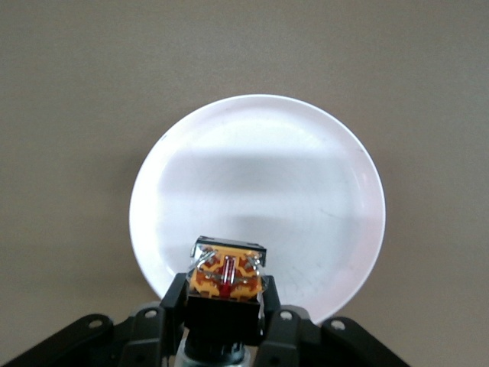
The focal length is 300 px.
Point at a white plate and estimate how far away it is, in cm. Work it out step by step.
Pixel: (262, 168)
Edge pixels: (135, 182), (385, 223)
Apparent size = √((385 - 135)² + (223 - 182)²) = 253 px
Real size ≈ 18.2 cm
Depth = focal length · real size / apparent size = 300 · 18.2 / 253 = 21.6 cm
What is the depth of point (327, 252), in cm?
23.7
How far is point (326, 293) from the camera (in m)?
0.238
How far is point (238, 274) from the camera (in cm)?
14.0
